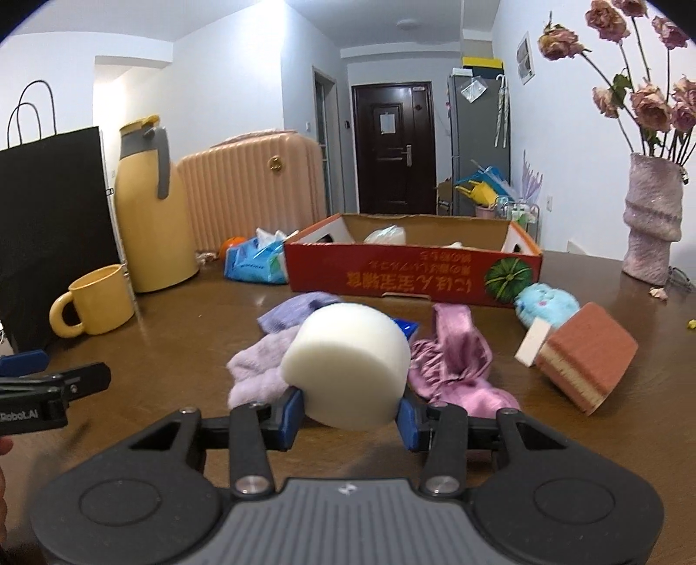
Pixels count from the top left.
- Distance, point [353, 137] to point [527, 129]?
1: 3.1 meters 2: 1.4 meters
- 1
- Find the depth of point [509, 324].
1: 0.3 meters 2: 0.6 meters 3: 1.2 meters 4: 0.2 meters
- 1
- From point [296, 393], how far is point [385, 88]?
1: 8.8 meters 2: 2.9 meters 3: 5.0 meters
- 3
